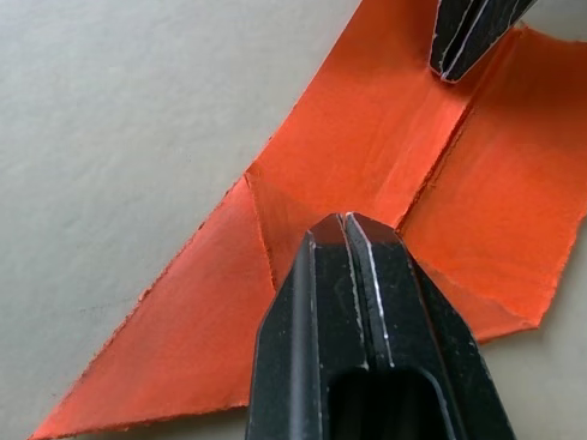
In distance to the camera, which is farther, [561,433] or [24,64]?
[24,64]

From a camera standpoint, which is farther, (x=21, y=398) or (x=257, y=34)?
(x=257, y=34)

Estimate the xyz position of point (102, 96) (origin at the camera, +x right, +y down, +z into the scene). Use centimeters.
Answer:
(-5.2, -3.4, 12.8)

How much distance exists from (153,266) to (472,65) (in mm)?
90

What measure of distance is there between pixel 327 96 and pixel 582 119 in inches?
2.63

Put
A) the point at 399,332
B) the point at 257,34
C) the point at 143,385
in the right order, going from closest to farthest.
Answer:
the point at 399,332, the point at 143,385, the point at 257,34

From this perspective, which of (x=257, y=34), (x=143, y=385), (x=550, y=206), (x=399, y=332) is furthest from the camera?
(x=257, y=34)

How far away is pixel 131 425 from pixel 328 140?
75mm

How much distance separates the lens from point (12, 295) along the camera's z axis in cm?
10.6

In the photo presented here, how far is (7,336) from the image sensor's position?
102mm

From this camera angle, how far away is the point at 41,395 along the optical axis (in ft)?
0.316

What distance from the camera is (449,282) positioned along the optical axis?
105 millimetres

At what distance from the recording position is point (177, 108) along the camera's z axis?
0.126 m

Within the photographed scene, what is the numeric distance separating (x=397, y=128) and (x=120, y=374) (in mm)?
84

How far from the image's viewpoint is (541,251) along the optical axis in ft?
0.351

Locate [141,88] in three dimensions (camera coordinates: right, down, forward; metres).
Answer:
(-0.042, -0.036, 0.129)

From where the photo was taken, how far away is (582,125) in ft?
0.390

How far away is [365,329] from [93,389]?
0.058 metres

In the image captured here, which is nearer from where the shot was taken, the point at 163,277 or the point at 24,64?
the point at 163,277

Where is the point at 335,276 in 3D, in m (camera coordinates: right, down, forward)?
(0.006, 0.008, 0.069)

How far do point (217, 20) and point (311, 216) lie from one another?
69mm

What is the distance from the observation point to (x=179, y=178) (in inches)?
4.61

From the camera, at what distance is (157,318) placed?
0.311 feet
